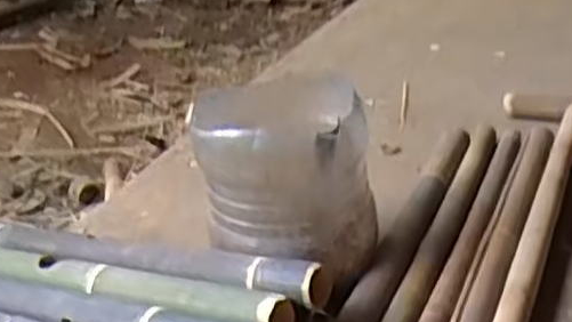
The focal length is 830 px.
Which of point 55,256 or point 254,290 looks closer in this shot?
point 254,290

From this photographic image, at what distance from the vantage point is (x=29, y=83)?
247.6 centimetres

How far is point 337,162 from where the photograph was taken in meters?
1.046

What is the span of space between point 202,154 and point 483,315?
0.411 m

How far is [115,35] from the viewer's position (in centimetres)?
282.9

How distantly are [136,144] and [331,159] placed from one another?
1088 millimetres

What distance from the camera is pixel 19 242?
1.280m

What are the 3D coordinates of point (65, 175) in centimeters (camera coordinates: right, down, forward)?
(-53.0, 3.4, 198.9)

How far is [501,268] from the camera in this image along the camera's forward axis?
3.564 ft

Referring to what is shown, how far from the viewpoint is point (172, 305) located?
1025 millimetres

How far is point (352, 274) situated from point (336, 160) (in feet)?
0.517

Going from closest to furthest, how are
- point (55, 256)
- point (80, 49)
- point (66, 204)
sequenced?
point (55, 256)
point (66, 204)
point (80, 49)

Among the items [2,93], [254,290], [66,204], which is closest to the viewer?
[254,290]

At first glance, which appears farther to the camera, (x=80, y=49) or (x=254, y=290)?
(x=80, y=49)

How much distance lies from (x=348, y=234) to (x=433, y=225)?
0.534ft

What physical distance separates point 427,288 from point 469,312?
9.3cm

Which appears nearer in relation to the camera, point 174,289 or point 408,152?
point 174,289

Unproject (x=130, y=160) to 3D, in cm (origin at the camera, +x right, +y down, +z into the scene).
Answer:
(-37.1, -0.1, 197.6)

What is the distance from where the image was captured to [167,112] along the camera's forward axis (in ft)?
7.213

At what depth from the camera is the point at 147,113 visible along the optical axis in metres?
2.231

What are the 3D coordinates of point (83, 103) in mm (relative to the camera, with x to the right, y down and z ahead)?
(-575, -164, 2355)

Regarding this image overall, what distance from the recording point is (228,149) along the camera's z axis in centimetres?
104.6

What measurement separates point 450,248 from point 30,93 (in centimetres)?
161.0
